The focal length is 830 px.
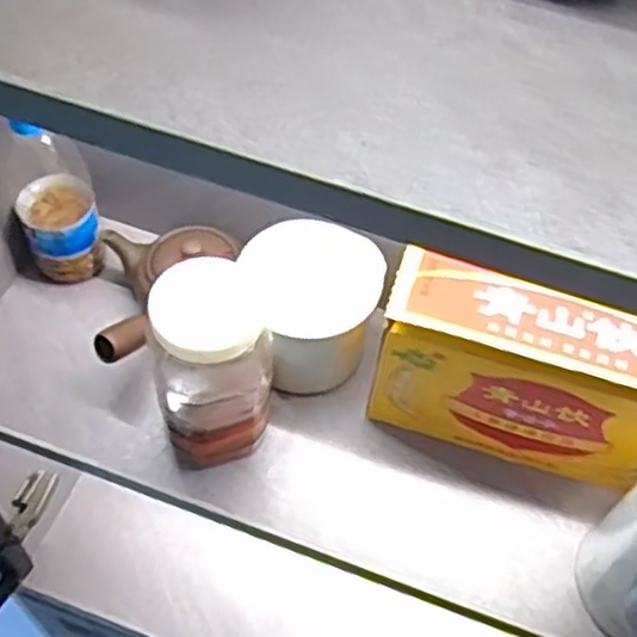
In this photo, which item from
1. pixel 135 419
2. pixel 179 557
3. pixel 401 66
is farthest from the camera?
pixel 179 557

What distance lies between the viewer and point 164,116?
0.308 metres

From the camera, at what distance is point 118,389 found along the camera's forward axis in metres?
0.654

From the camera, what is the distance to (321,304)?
58.5cm

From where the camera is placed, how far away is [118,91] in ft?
1.033

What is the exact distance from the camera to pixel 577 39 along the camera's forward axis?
34.7 cm

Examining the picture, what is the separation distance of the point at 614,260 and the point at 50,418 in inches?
18.99

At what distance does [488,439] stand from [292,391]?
157 mm

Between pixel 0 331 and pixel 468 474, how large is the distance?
396 millimetres

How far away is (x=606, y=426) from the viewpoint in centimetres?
58.8

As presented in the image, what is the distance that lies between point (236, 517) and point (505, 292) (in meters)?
0.253

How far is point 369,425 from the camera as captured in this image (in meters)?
0.652

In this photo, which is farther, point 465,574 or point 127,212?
point 127,212

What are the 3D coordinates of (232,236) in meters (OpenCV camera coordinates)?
(-0.070, -0.066, 0.667)

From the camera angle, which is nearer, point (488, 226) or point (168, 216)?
point (488, 226)

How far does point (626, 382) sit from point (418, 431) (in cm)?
16.8

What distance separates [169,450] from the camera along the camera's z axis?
63.6cm

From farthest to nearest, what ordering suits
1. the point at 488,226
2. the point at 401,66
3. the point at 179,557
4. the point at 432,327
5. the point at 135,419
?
the point at 179,557, the point at 135,419, the point at 432,327, the point at 401,66, the point at 488,226

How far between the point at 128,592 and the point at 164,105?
2.444ft

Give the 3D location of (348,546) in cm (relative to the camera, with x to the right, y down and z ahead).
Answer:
(2.2, 16.4, 59.7)

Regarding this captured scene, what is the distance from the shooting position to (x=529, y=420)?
59.0cm

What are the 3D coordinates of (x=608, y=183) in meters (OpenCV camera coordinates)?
(0.107, -0.050, 0.302)

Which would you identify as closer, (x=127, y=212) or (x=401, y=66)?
(x=401, y=66)
